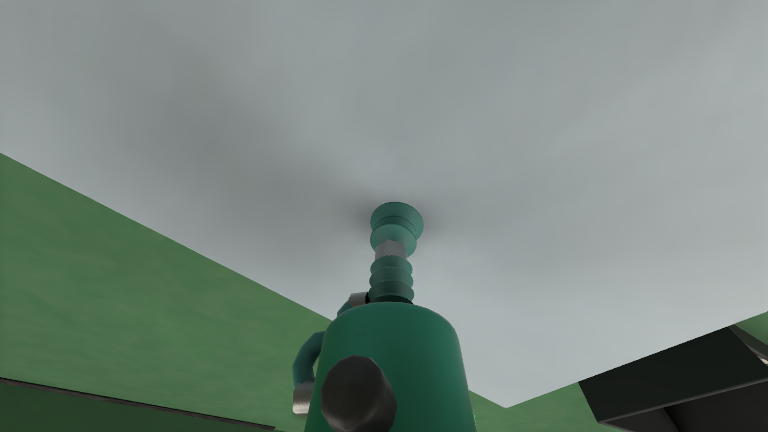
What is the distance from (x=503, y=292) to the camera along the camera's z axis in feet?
0.456

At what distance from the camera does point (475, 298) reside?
5.69 inches

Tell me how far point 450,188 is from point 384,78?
49mm

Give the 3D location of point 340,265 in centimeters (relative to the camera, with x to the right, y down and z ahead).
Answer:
(-2.4, 2.7, 14.7)

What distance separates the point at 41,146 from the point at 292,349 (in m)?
0.453

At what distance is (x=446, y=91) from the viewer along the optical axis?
92 millimetres

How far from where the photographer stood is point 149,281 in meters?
0.376

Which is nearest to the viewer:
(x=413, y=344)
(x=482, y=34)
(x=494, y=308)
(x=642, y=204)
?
(x=413, y=344)

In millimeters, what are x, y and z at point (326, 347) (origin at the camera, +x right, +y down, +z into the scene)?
(-15, 34, 69)

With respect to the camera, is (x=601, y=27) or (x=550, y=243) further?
(x=550, y=243)

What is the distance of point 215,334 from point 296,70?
51.7cm

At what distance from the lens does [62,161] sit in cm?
13.8

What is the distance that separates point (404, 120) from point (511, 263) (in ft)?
0.272

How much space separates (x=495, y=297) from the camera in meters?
0.142

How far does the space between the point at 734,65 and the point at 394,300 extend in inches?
4.69

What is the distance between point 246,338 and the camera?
18.54 inches

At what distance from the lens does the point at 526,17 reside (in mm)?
79

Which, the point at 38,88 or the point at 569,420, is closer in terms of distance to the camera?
the point at 38,88

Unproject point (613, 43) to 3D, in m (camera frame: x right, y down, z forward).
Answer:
(0.067, -0.050, 0.079)

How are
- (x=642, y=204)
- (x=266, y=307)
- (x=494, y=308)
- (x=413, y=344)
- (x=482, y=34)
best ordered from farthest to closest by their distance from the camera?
1. (x=266, y=307)
2. (x=494, y=308)
3. (x=642, y=204)
4. (x=482, y=34)
5. (x=413, y=344)

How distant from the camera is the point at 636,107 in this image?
0.086 metres

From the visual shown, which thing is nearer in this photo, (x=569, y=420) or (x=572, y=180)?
(x=572, y=180)

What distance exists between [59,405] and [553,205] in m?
1.488
